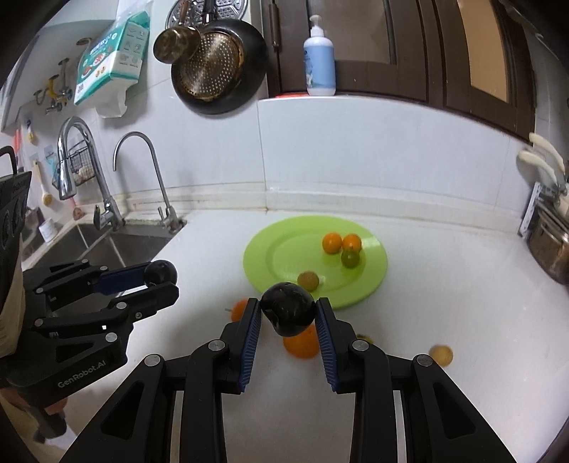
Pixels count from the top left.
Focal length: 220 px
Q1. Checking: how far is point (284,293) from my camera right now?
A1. 11.3 centimeters.

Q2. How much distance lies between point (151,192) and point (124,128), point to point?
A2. 22.6 centimeters.

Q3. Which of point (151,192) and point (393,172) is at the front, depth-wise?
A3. Point (393,172).

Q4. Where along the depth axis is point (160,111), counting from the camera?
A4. 40.0 centimeters.

